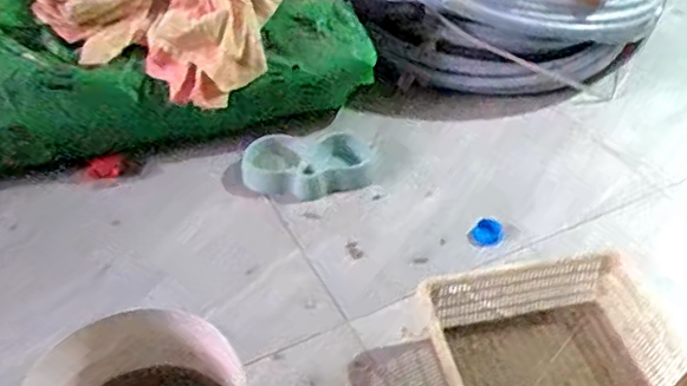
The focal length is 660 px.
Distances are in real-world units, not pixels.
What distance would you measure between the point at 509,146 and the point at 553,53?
1.025ft

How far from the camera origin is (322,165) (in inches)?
57.30

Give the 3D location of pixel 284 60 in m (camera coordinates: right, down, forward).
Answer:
(-0.132, -0.298, 1.492)

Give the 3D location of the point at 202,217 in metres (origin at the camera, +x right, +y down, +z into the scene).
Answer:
(-0.280, 0.050, 1.330)

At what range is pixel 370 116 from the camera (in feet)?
5.374

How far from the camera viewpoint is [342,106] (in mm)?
1617

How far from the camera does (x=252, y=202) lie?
4.609 ft

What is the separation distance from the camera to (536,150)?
5.270ft

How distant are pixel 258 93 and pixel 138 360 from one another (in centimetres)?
74.5

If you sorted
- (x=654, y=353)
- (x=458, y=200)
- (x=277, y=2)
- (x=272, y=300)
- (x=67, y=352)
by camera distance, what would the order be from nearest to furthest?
(x=67, y=352), (x=654, y=353), (x=272, y=300), (x=458, y=200), (x=277, y=2)

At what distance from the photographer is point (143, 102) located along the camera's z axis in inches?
56.11

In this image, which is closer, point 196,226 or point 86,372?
point 86,372

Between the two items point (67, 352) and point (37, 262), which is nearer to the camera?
point (67, 352)

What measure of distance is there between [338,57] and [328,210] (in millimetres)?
412

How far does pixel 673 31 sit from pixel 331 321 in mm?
1706

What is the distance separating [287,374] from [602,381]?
52.2cm

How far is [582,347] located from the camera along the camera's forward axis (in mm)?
1123

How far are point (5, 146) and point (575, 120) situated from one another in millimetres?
1329

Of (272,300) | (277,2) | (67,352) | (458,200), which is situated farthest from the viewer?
(277,2)

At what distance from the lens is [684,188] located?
1498mm

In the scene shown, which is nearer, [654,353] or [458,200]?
[654,353]

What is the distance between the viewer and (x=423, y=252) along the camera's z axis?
1.305 m

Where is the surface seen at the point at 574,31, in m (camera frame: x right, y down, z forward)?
(0.600, -0.422, 1.685)
